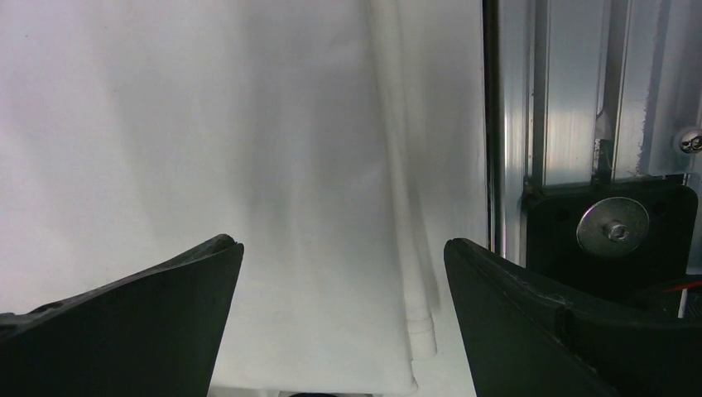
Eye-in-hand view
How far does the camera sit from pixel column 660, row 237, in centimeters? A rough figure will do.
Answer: 16 cm
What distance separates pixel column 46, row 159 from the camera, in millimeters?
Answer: 183 mm
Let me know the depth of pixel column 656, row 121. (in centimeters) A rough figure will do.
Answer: 15 cm
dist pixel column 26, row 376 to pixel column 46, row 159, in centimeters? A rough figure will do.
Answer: 17 cm
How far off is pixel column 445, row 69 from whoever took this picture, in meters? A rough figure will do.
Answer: 0.15 m
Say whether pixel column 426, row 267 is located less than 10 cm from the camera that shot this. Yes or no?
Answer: no
